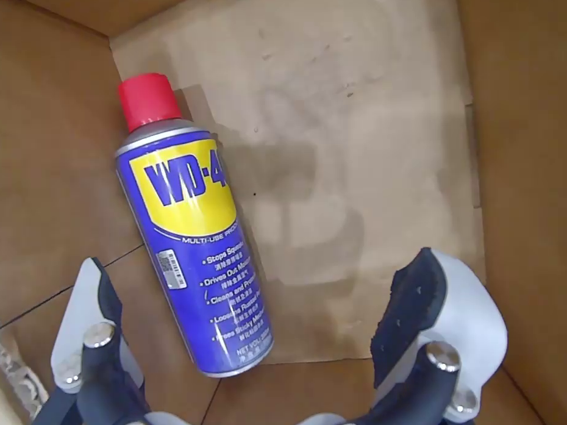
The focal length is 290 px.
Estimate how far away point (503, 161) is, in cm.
14.8
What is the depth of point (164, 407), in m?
0.185
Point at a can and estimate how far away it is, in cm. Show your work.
Location: (196, 228)
Edge pixels: (135, 76), (248, 370)
Size in the image = sqrt((248 - 135)^2 + (370 - 76)^2) = 315 px
True size ≈ 19.8 cm
Depth = focal length * true size / size in the image = 290 * 19.8 / 315 = 18.2 cm
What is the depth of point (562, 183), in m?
0.108
